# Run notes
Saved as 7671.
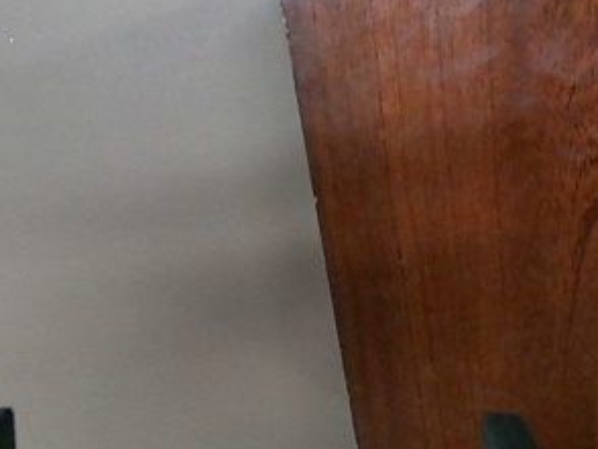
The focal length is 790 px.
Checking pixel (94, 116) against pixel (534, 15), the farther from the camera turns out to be pixel (94, 116).
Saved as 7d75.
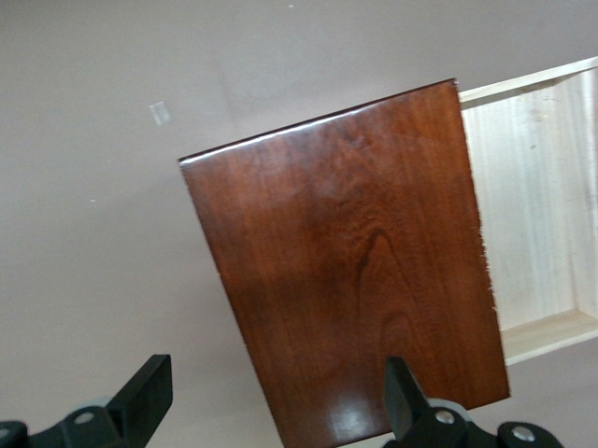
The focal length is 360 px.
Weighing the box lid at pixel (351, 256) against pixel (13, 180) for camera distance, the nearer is the box lid at pixel (351, 256).
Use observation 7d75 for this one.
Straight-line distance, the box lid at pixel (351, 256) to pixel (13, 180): 504mm.
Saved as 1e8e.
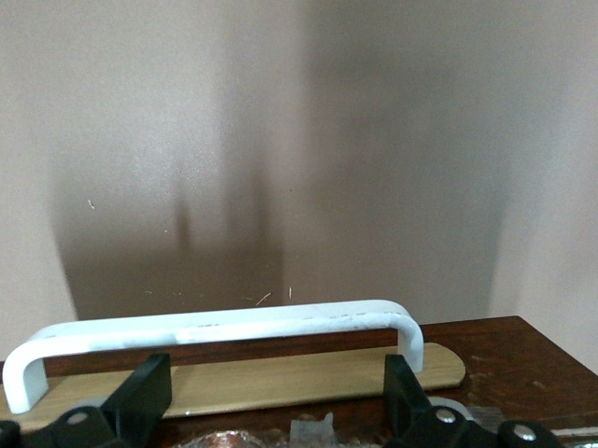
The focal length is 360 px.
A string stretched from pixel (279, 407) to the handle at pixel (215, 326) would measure 44mm.
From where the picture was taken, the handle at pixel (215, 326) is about 141mm away.
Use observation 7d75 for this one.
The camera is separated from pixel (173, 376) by 600mm.
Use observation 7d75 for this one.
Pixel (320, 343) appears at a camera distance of 366mm.
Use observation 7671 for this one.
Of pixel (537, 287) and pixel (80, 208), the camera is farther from pixel (80, 208).
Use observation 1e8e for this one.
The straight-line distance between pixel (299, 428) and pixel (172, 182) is 193mm.
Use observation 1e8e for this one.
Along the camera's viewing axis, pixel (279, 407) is 149mm out.
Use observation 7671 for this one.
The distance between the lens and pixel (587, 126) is 374mm.
